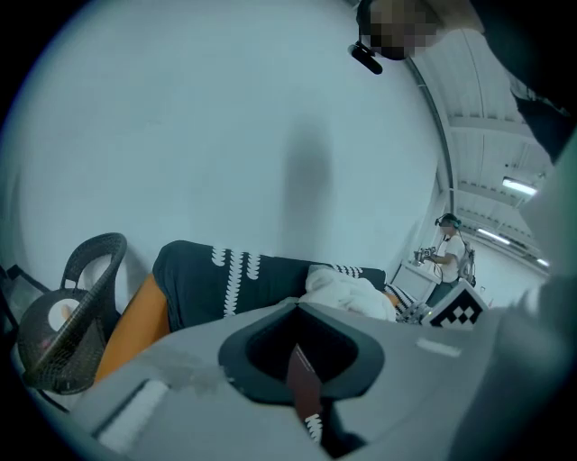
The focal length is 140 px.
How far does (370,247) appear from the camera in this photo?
87.9 centimetres

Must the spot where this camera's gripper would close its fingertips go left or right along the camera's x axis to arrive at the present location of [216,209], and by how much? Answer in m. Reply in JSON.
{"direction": "left", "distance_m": 0.269}

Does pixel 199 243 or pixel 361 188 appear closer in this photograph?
pixel 199 243

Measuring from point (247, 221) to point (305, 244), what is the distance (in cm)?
28.0

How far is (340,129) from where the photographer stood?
51.4cm

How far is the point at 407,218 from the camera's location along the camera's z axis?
103.2cm

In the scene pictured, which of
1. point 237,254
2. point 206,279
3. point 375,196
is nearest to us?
point 206,279

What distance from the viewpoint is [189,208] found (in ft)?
1.262

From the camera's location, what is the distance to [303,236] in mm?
607

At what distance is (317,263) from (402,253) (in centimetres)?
116.9

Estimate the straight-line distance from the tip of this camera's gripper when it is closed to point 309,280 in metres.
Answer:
0.469

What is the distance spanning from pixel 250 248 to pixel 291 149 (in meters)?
0.413

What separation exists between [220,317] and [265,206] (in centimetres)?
44.8

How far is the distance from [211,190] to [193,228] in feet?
0.472

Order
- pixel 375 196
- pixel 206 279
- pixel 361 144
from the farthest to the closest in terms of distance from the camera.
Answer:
pixel 375 196 → pixel 361 144 → pixel 206 279

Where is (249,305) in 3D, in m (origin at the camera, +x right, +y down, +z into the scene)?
(-0.168, 0.269, 0.470)

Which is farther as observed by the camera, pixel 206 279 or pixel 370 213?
pixel 370 213

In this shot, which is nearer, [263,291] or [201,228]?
[201,228]

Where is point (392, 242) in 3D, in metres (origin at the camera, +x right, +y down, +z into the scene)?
(0.846, 0.067, 1.021)

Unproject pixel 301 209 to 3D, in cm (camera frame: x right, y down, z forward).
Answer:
(3.3, -10.7, 56.2)

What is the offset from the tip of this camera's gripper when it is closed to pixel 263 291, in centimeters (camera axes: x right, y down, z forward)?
(-12.3, 16.4, 38.5)

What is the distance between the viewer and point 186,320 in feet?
1.153

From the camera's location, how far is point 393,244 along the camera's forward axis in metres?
1.040

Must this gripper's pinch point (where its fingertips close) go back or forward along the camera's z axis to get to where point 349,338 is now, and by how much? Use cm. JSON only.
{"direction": "back", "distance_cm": 5.6}

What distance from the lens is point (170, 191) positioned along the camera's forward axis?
1.116 feet

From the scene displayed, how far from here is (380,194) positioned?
759 mm

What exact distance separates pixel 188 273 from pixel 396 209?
1.280 meters
